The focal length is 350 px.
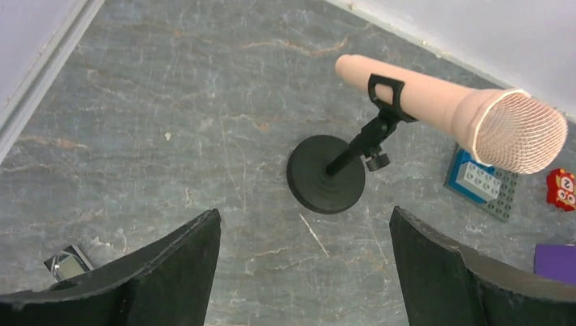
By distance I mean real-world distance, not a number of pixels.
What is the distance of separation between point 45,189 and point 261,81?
30.2 cm

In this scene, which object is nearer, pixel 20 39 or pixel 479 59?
pixel 20 39

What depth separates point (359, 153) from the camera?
0.376 m

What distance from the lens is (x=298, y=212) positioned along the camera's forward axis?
18.61 inches

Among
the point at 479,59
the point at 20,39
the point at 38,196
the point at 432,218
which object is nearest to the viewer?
the point at 38,196

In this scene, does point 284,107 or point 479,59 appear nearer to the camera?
point 284,107

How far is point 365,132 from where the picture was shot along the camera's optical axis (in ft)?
1.147

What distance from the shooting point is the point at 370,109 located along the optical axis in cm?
55.4

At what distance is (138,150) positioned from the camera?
447mm

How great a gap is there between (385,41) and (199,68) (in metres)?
0.325

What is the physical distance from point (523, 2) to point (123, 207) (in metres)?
0.651

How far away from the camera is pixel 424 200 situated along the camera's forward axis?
0.528 metres

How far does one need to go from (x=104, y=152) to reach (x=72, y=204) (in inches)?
2.73

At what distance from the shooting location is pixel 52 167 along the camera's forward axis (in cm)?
41.8

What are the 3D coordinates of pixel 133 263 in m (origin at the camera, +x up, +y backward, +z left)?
(-0.026, -0.090, 0.039)

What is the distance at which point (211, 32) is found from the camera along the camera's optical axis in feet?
1.723

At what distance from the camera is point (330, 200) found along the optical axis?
47.2 cm

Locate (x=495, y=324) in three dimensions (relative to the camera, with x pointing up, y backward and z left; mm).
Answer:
(-32, -64, -41)

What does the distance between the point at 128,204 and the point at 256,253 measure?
0.542 feet

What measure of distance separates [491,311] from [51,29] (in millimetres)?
567

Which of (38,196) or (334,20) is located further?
(334,20)

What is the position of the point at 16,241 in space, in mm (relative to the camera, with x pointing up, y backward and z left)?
(-84, -387, 291)

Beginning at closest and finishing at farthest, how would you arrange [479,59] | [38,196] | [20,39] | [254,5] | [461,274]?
[461,274], [38,196], [20,39], [254,5], [479,59]
